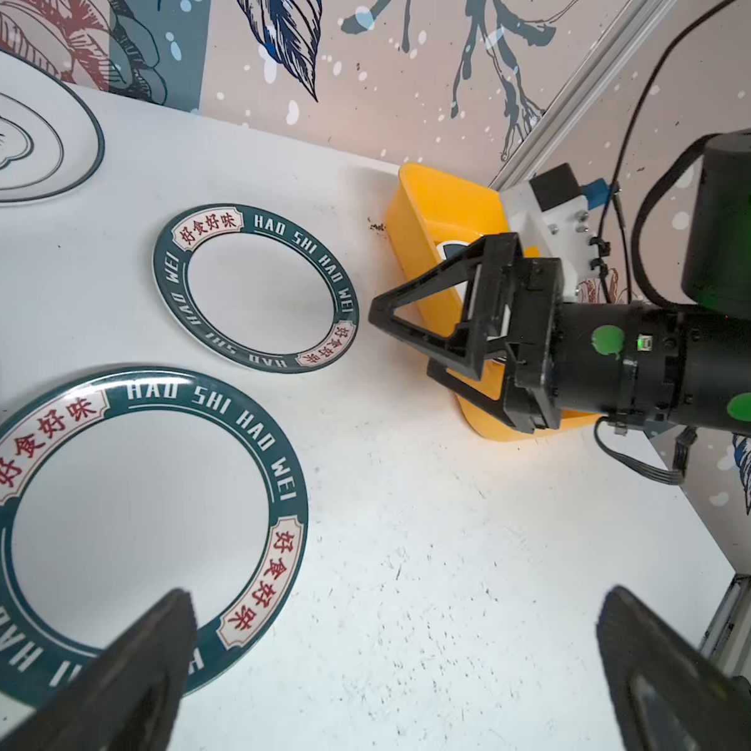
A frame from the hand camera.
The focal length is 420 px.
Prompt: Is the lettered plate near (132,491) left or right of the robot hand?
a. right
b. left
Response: b.

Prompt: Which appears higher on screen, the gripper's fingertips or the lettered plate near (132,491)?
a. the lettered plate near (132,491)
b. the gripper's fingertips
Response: a.

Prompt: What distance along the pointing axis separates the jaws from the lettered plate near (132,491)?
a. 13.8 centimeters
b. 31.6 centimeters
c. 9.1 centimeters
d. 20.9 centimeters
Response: a.

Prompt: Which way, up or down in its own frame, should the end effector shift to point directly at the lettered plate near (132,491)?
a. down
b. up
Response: a.

